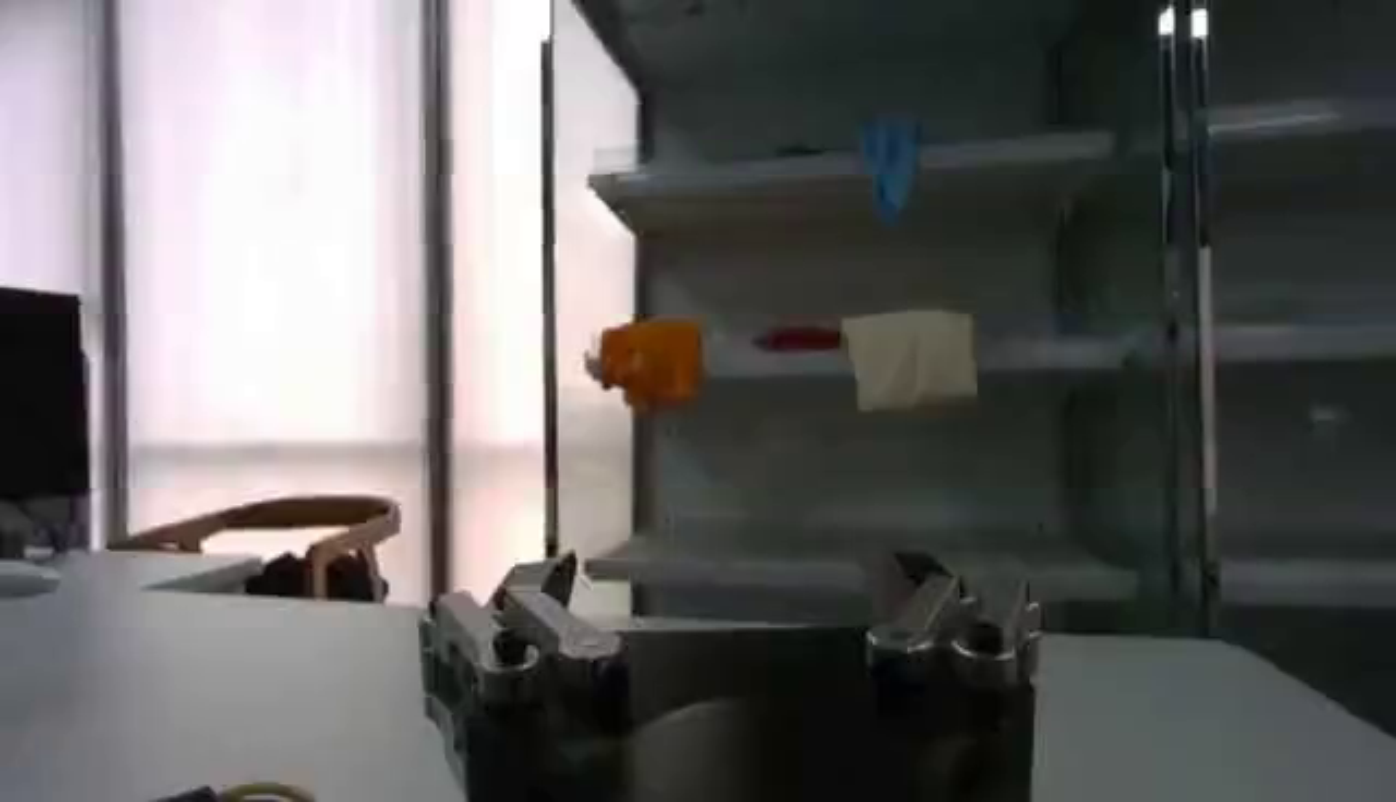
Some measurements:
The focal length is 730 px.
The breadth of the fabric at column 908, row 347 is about 8 inches.
